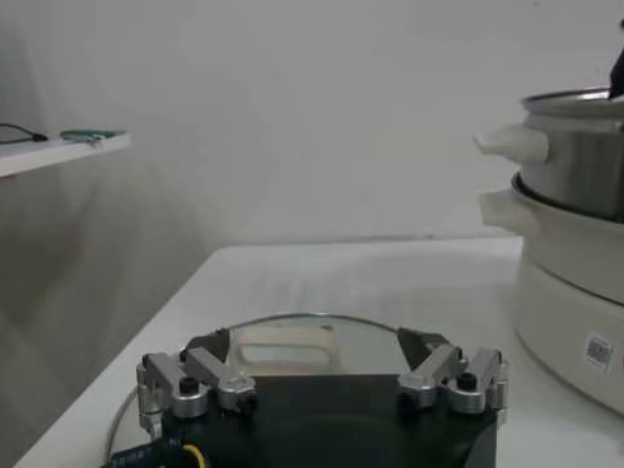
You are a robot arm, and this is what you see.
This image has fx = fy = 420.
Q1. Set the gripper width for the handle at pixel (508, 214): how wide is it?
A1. 2.8cm.

